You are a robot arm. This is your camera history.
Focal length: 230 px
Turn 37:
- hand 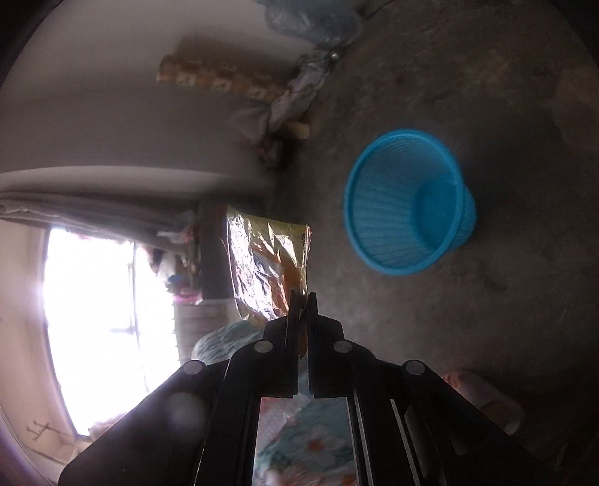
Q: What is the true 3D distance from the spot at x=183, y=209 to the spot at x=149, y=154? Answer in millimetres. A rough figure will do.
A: Straight line: 476 mm.
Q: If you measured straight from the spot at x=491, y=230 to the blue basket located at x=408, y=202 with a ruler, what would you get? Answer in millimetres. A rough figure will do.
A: It comes to 223 mm.
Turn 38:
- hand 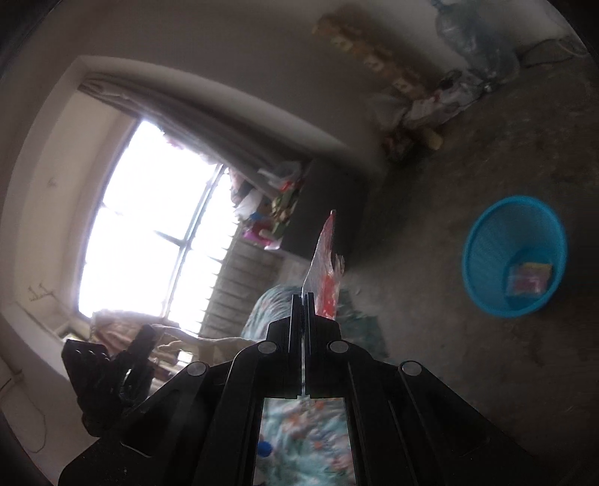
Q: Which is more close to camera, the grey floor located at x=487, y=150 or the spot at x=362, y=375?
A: The closer one is the spot at x=362, y=375.
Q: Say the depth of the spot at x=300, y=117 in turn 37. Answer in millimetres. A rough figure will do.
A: I'd estimate 1062 mm.
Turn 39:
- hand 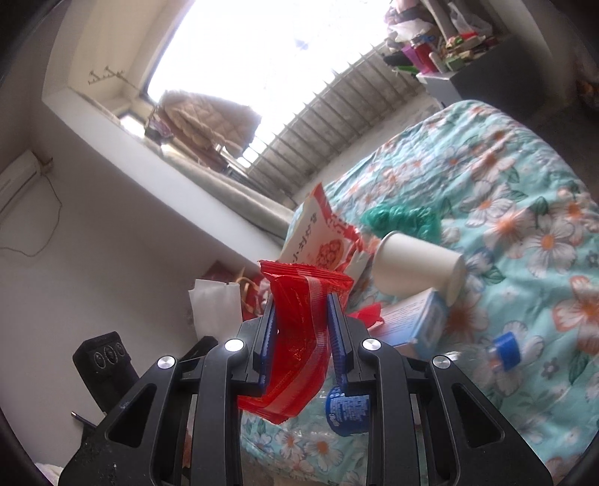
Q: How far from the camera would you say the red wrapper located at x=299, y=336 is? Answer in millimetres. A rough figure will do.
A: I'd estimate 109 mm.
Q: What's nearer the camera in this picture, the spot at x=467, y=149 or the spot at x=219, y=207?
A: The spot at x=467, y=149 sits closer.
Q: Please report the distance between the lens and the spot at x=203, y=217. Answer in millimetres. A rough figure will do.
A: That's 1278 mm.
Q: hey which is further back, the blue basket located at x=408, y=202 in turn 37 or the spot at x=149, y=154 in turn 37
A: Looks like the spot at x=149, y=154 in turn 37.
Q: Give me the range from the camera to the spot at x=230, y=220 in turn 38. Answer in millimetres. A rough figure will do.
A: The spot at x=230, y=220 in turn 38 sits about 2431 mm away.
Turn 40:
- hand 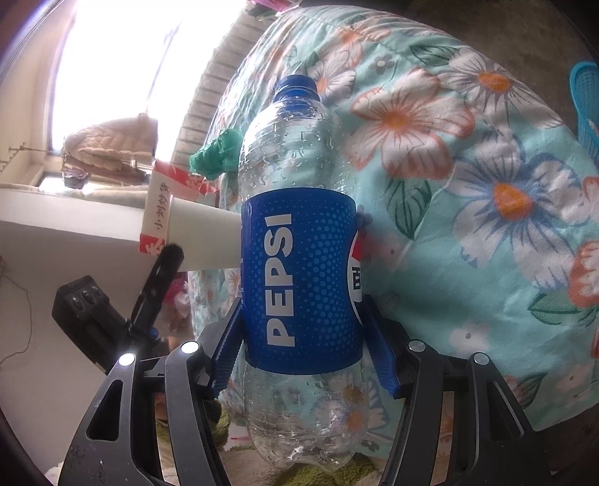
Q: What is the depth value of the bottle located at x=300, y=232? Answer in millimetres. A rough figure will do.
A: Somewhere near 91 mm.
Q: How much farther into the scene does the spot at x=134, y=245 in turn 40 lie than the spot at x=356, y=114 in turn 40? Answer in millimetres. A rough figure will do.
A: Close to 964 mm.
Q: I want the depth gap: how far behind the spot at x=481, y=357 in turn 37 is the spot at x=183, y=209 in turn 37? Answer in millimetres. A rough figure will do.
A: Close to 996 mm.
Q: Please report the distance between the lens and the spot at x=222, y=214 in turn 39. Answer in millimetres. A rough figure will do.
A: The depth is 1410 mm.
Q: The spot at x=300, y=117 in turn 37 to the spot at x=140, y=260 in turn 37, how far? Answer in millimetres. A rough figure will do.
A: Close to 2174 mm.
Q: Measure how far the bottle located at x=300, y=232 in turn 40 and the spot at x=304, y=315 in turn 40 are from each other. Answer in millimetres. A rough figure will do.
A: Close to 33 mm.
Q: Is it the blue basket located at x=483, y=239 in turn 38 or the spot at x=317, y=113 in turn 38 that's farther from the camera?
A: Probably the spot at x=317, y=113 in turn 38.
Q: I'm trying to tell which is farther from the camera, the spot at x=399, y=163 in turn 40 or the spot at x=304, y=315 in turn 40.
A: Looks like the spot at x=399, y=163 in turn 40.
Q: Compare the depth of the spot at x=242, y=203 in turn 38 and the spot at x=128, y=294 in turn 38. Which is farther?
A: the spot at x=128, y=294 in turn 38
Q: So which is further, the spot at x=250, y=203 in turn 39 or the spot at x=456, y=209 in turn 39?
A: It's the spot at x=250, y=203 in turn 39.
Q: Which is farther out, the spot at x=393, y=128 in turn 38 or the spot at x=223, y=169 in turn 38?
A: the spot at x=223, y=169 in turn 38
